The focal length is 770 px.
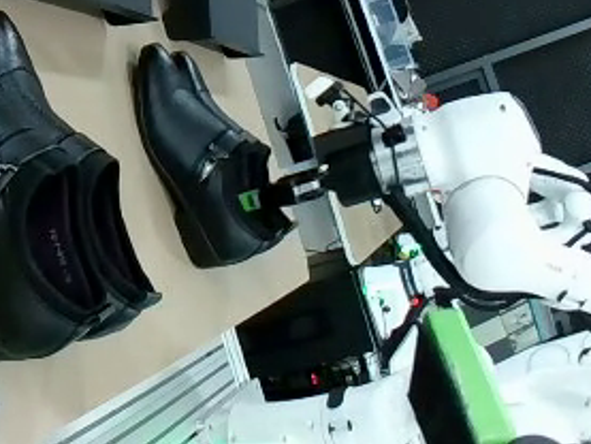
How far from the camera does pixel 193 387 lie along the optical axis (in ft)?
3.581

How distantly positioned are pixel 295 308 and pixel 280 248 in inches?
40.07

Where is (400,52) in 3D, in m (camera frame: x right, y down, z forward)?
(0.613, -0.962, 4.356)

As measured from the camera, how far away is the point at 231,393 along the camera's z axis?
1197mm

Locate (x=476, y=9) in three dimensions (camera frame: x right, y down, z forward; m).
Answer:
(1.111, -1.245, 4.452)

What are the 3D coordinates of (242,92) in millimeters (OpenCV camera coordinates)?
(-85, -209, 1241)

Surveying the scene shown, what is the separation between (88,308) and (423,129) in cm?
46.9

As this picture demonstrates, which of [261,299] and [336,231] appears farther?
[336,231]

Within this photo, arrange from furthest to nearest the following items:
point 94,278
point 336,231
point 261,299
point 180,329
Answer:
point 336,231 → point 261,299 → point 180,329 → point 94,278

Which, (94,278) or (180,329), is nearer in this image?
(94,278)

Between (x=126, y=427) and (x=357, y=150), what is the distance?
0.428 meters

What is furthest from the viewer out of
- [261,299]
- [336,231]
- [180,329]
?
[336,231]

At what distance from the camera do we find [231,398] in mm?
1185

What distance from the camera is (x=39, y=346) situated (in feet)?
1.582

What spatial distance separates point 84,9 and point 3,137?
34.6cm

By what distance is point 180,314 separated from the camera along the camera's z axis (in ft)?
2.687

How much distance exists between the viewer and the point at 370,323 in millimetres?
2123

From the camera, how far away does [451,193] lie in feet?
2.652

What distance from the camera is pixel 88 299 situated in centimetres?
49.6

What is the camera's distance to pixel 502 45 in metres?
4.450

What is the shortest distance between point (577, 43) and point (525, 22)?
335 mm

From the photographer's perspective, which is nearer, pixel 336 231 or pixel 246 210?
pixel 246 210

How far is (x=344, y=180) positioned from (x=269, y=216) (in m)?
0.102
